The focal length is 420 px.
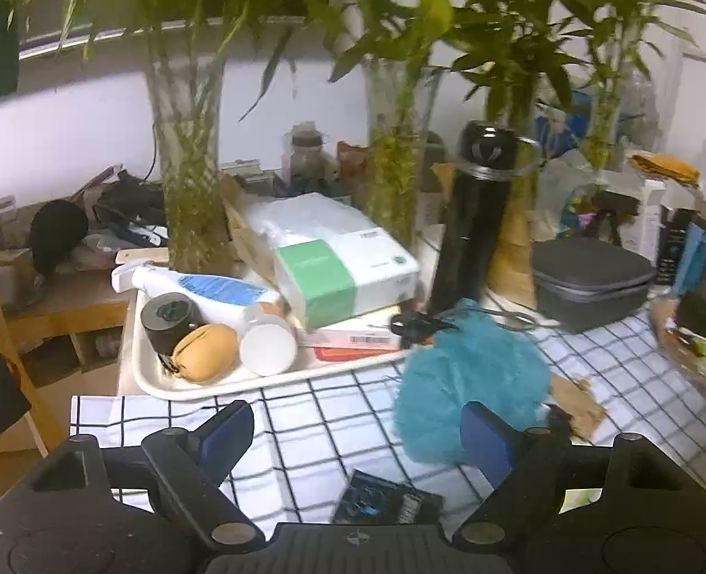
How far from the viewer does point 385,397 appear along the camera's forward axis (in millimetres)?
395

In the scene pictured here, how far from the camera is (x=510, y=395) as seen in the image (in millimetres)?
282

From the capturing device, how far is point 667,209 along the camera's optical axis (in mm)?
571

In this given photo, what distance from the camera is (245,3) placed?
1.202 feet

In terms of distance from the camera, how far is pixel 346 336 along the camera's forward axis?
1.432 ft

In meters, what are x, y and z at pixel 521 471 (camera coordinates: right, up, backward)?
(0.035, -0.038, -0.076)

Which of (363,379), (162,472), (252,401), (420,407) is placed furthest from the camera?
(363,379)

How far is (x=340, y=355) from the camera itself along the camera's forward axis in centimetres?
43.5

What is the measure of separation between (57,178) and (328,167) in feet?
2.214

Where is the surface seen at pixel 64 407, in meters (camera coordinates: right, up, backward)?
(-0.543, -0.217, -0.627)

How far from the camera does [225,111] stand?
0.907m

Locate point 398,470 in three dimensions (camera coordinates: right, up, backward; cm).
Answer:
(3.7, -15.1, -32.3)

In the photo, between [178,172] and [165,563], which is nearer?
[165,563]

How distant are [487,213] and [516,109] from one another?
0.280 m

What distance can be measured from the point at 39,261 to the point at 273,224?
0.503 meters

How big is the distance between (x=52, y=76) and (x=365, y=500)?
1059 millimetres

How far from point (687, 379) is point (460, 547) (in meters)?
0.577

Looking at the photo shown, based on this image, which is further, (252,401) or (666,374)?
(666,374)

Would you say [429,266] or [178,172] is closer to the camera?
[178,172]

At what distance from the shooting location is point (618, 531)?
0.048 m

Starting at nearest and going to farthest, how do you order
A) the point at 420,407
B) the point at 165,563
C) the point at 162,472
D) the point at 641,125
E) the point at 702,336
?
the point at 165,563 < the point at 162,472 < the point at 420,407 < the point at 702,336 < the point at 641,125

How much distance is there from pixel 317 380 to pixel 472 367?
0.171 metres

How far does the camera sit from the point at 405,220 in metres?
0.560
